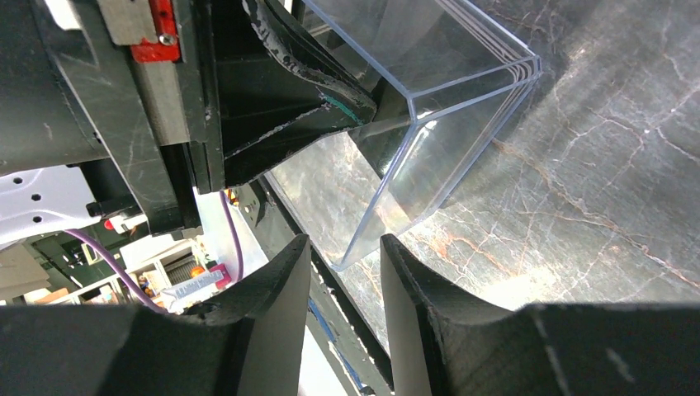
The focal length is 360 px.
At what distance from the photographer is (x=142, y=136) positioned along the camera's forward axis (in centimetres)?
8.4

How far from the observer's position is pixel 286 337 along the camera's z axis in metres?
0.086

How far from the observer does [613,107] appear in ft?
0.342

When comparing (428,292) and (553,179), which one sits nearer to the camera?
(428,292)

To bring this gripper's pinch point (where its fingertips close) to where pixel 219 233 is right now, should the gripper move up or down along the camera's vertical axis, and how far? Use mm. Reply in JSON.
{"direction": "down", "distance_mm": 41}

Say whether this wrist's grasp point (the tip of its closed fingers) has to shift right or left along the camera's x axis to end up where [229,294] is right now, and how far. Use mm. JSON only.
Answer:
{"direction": "left", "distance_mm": 27}

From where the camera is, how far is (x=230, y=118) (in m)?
0.127

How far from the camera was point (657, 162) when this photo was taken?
10.1 cm

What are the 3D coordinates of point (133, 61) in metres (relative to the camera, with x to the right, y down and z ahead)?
(-0.043, -0.027, 0.070)

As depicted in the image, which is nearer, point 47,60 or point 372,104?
point 47,60

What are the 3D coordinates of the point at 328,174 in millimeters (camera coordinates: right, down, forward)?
(-15, -18, 258)

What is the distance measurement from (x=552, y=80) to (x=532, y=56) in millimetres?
10

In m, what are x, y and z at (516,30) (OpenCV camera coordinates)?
(0.056, -0.057, 0.118)

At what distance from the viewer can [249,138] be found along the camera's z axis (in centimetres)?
12.9

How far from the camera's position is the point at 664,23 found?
89 millimetres

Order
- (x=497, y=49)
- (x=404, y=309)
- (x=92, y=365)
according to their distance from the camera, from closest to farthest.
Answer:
1. (x=92, y=365)
2. (x=404, y=309)
3. (x=497, y=49)

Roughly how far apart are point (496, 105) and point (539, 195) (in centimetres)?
3.8

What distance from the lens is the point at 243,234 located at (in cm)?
51.7

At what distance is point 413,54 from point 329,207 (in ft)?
0.500

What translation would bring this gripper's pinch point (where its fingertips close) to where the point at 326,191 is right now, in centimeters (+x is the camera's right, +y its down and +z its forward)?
(-1.5, -2.3, 12.1)

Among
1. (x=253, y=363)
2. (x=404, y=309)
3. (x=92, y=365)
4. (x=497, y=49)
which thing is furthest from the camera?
(x=497, y=49)

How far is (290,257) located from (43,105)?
0.071 metres

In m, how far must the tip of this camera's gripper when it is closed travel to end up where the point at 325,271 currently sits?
0.192

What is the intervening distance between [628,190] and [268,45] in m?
0.114

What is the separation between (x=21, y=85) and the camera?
0.075m
